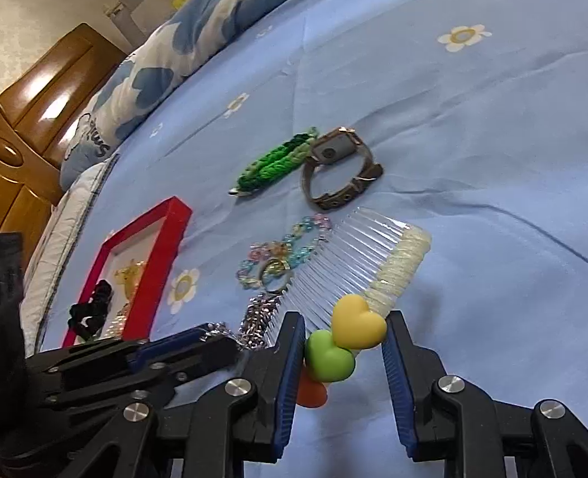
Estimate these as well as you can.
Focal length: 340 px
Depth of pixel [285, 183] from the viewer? 28.3 cm.
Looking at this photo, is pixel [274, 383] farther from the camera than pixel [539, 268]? Nope.
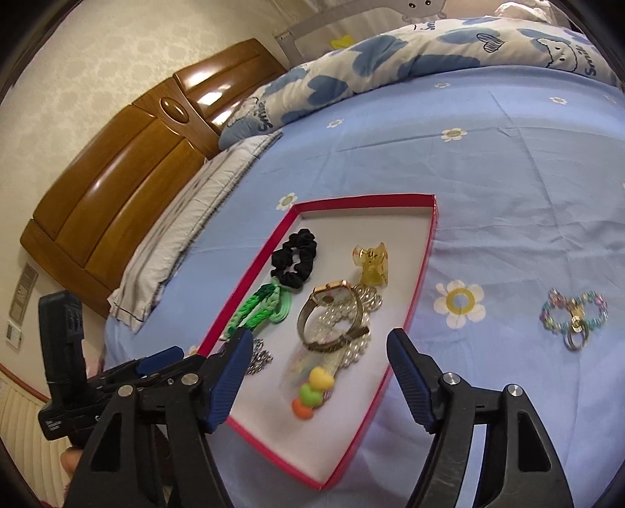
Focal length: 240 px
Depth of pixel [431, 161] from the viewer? 29.5 cm.
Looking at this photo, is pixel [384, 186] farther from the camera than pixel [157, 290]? Nope.
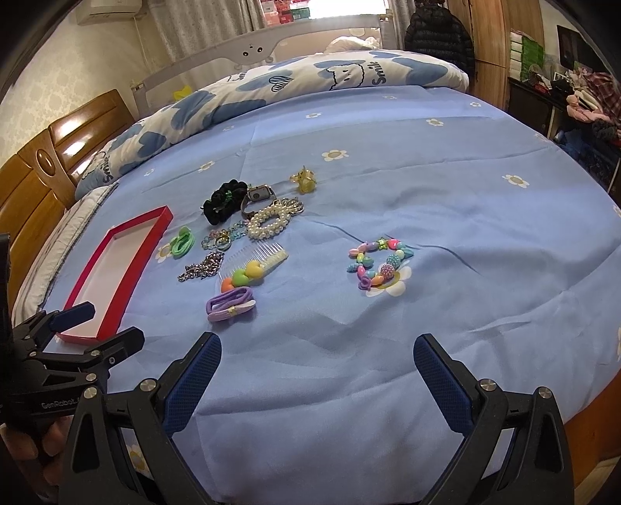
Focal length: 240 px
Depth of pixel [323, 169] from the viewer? 38.6 cm.
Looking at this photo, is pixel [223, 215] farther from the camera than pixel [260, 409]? Yep.
